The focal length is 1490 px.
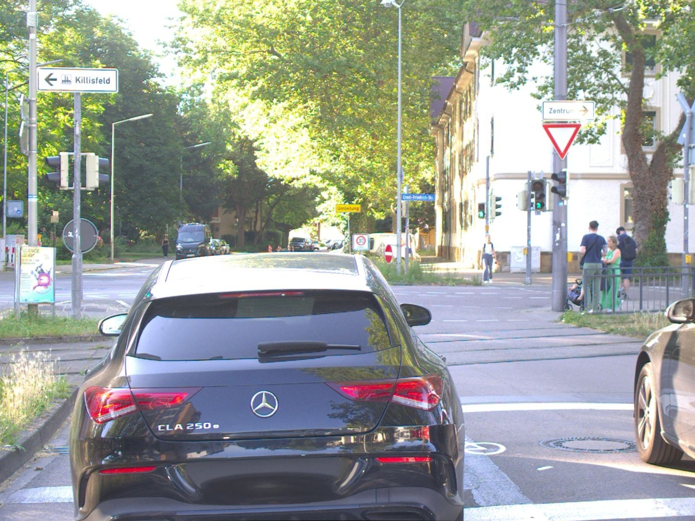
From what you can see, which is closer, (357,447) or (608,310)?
(357,447)

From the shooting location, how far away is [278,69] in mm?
62169

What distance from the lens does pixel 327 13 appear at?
61243 millimetres

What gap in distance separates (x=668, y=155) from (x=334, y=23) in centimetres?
1896

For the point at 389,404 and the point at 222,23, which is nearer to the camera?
the point at 389,404

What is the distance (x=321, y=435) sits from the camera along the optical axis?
19.4ft

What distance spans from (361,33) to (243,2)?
5293mm

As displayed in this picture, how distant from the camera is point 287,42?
63.1m

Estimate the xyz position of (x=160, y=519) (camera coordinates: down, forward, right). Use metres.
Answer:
(1.01, 5.85, -0.73)

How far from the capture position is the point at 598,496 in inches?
339

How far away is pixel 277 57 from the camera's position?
76.3 m

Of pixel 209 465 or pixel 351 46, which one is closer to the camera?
pixel 209 465

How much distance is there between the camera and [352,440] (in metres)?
5.99

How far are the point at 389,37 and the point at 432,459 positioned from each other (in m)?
57.8

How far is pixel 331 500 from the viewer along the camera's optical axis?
5915mm

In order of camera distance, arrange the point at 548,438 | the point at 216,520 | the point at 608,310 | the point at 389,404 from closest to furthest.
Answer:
the point at 216,520
the point at 389,404
the point at 548,438
the point at 608,310

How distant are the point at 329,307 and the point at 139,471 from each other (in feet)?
3.49

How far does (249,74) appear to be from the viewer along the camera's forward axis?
63250 mm

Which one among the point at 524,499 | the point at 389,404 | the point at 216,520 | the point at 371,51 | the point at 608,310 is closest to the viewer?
the point at 216,520

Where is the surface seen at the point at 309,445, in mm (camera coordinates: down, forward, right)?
(738, 5974, -153)

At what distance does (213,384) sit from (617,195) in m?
53.3

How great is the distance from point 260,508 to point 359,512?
16.4 inches

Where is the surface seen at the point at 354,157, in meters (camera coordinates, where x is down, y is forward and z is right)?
(-4.47, 64.78, 0.32)
